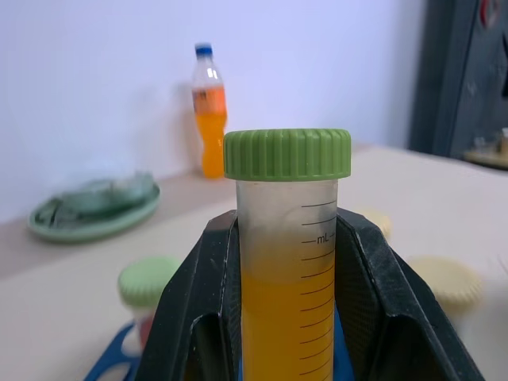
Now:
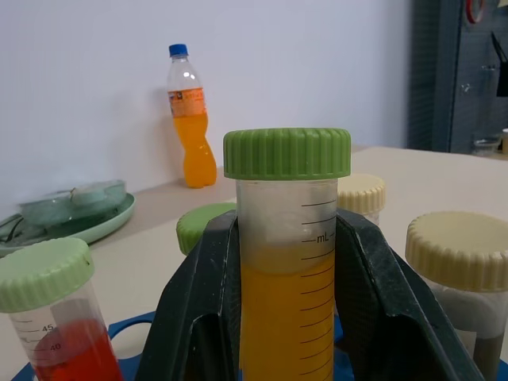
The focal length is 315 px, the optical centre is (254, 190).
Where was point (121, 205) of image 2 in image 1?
[148, 196]
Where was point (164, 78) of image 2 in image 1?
[189, 75]
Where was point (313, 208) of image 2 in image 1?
moved
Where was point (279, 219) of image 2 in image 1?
moved
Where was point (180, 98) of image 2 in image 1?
[203, 95]
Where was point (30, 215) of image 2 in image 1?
[71, 202]
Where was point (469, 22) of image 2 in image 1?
[482, 24]
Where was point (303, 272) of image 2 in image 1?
moved
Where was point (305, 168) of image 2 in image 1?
moved
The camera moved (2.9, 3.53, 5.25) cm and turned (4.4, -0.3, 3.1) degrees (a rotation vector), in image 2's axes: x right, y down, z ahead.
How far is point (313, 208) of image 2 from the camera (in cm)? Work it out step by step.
Match in image 1: it moved, so can't triangulate
Depth by eye ≈ 8.3 cm
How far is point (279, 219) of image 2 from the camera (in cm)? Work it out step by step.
Match in image 1: it moved, so can't triangulate
Depth by eye ≈ 8.3 cm
